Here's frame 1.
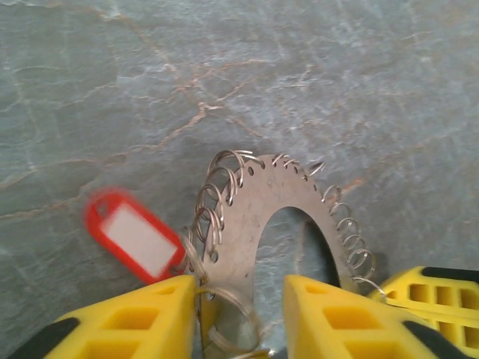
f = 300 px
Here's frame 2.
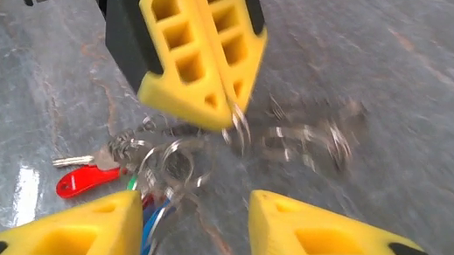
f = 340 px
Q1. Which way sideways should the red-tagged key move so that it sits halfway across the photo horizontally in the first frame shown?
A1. right

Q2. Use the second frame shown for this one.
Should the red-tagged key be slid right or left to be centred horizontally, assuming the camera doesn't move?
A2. right

